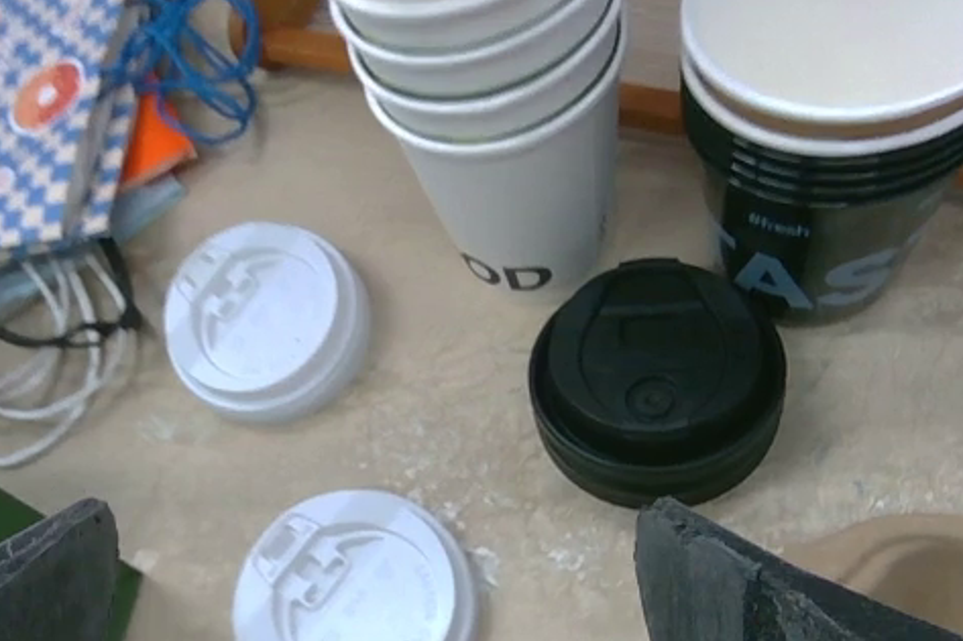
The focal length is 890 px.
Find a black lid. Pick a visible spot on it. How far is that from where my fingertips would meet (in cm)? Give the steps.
Where the fingertips would meet: pixel (375, 518), depth ~ 15.0 cm
Black lid: pixel (658, 363), depth ~ 30.1 cm
Forward = object depth - fingertip depth = 30.1 - 15.0 = 15.1 cm
Right of the fingertips ~ 9.5 cm
Down from the fingertips ~ -3.7 cm
Distance = sqrt(forward**2 + right**2 + down**2) = sqrt(15.1**2 + 9.5**2 + (-3.7)**2) = 18.2 cm
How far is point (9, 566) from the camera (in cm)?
11.1
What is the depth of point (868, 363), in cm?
31.8
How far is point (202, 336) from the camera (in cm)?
37.9
